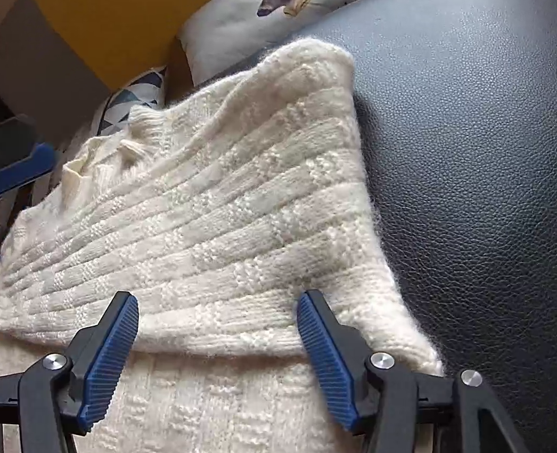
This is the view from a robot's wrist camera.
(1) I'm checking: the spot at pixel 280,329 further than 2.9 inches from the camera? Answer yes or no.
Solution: yes
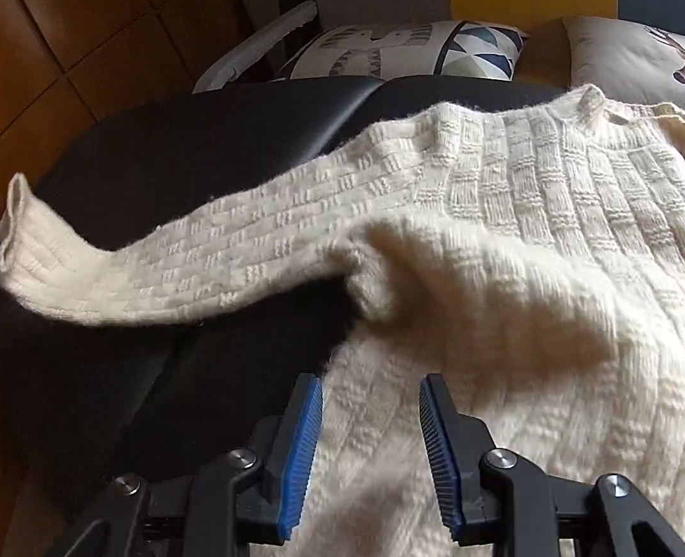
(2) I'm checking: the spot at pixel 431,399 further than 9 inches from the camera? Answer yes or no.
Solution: no
